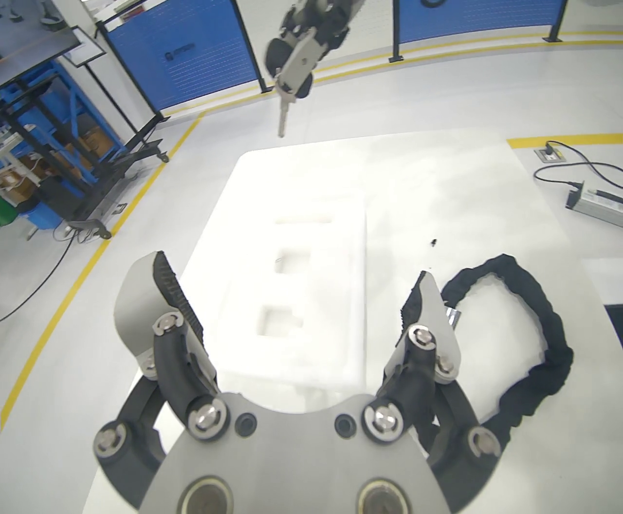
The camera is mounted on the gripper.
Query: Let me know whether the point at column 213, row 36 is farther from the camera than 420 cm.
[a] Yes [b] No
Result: [b] No
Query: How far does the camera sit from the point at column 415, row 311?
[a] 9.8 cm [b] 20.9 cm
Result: [a] 9.8 cm
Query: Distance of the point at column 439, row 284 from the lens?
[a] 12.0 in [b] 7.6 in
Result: [a] 12.0 in
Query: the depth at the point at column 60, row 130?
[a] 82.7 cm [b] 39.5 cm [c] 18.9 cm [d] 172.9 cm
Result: [d] 172.9 cm
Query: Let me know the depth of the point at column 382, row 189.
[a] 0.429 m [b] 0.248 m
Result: [a] 0.429 m
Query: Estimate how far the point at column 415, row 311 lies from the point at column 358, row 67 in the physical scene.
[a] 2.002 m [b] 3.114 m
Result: [b] 3.114 m
